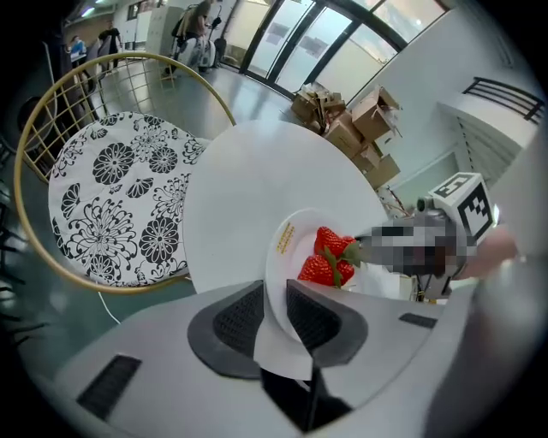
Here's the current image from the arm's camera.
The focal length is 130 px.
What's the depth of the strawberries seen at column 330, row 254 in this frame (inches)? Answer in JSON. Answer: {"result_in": 5.0}
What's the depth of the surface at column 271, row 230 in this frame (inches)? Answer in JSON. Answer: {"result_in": 5.4}
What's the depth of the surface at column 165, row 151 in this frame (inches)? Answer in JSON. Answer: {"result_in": 10.1}
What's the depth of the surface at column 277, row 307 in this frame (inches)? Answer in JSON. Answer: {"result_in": 4.2}
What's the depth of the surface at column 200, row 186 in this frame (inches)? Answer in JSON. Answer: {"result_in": 4.6}
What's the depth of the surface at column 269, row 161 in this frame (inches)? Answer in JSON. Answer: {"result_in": 7.1}
